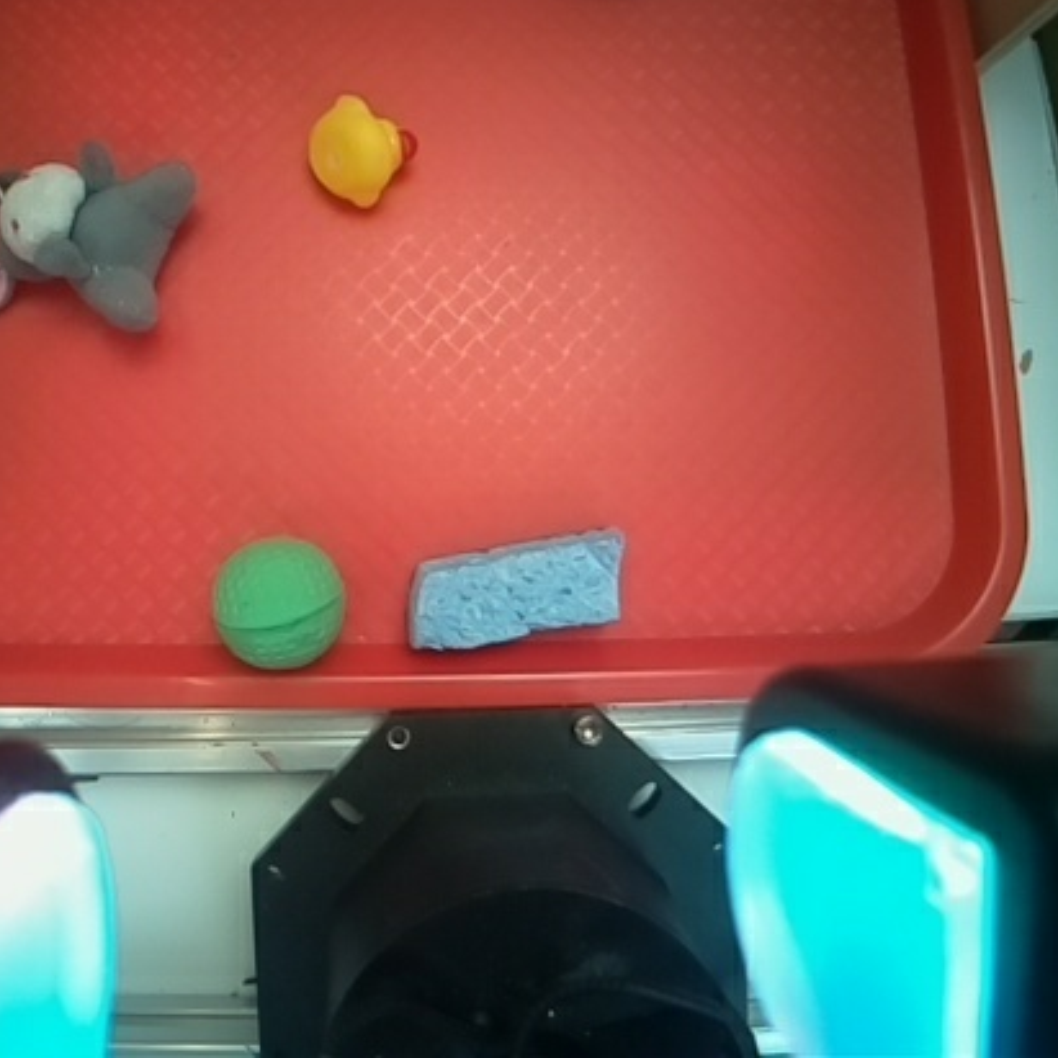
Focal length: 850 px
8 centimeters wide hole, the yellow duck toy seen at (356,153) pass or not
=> yes
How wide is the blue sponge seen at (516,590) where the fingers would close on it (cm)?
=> 2.7
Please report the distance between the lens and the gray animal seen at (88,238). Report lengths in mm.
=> 255
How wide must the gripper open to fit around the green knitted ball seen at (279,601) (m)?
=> 0.039
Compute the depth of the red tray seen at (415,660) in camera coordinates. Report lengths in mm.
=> 266
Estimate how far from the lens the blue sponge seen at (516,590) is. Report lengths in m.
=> 0.258
